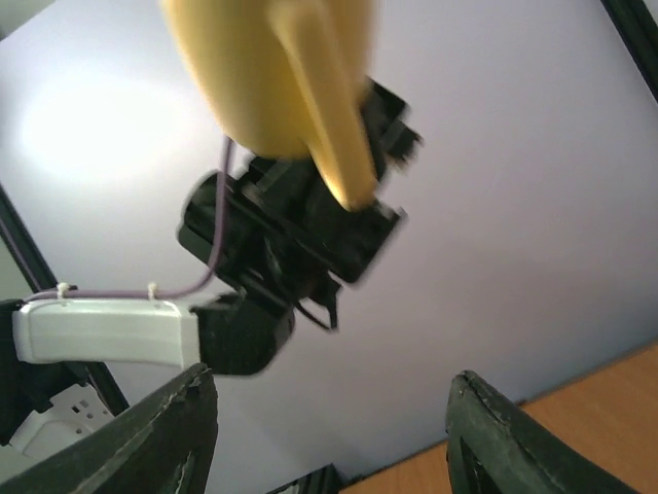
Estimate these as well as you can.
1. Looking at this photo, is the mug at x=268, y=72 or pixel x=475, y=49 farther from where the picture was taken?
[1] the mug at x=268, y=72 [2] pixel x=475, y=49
2
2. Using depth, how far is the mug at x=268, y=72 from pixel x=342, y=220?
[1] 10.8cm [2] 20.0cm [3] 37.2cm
1
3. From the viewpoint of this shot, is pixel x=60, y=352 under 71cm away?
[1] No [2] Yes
2
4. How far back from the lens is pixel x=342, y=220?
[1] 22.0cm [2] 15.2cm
1
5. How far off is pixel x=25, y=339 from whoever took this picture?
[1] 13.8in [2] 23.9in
1
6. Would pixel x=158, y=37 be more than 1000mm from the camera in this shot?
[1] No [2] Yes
1
